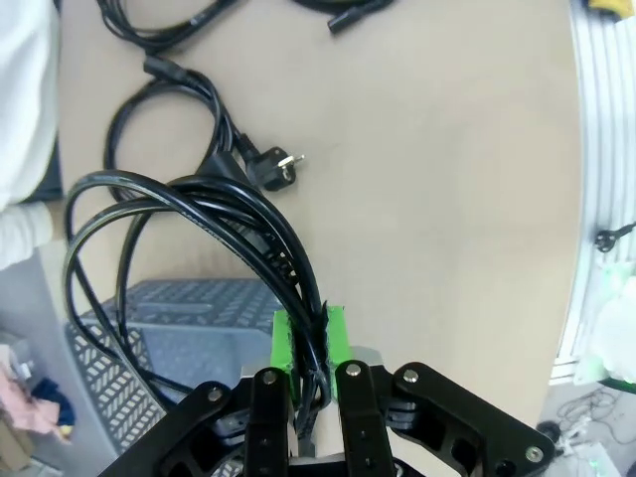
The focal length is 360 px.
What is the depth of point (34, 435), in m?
2.315
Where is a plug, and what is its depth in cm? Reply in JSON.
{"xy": [270, 169], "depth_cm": 31.0}
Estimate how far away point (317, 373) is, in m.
0.139
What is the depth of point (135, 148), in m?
0.348
